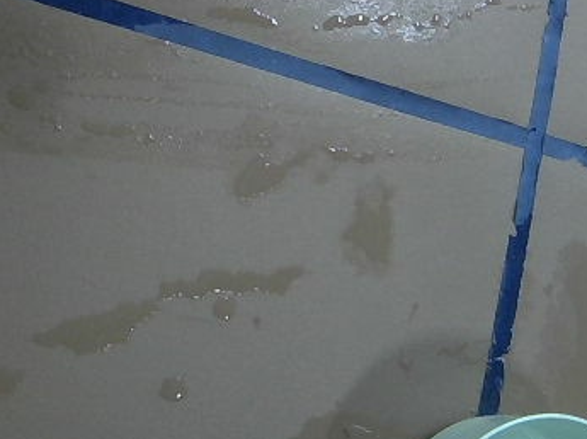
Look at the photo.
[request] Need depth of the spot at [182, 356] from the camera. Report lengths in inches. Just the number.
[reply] 12.6
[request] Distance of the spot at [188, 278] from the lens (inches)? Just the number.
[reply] 12.6
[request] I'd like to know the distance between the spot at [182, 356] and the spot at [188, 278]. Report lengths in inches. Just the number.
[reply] 1.2
